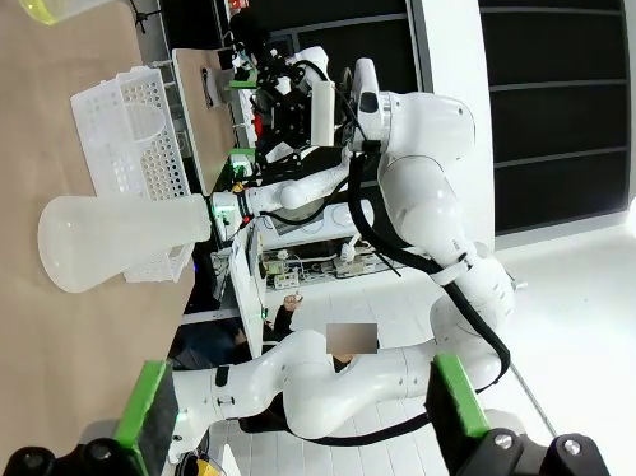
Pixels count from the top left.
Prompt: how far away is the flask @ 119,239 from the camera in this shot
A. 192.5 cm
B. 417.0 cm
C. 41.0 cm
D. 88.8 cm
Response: C.

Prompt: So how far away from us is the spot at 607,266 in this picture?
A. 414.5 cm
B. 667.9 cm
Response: A.

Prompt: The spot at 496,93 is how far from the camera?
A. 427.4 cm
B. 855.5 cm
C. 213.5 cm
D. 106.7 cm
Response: A.

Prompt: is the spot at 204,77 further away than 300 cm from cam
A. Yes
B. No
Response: B.

